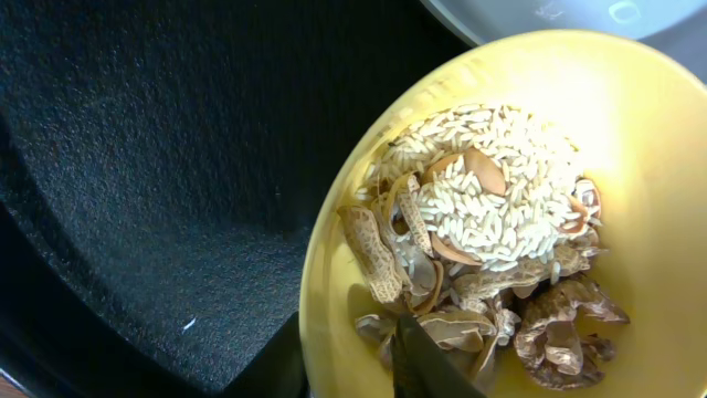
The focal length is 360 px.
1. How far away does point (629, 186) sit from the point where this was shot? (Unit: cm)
11.8cm
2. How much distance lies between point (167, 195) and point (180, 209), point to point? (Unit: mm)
6mm
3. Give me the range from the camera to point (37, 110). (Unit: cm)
10.5cm
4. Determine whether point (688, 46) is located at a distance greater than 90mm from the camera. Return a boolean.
true
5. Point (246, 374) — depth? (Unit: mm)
62mm
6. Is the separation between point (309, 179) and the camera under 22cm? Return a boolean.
true
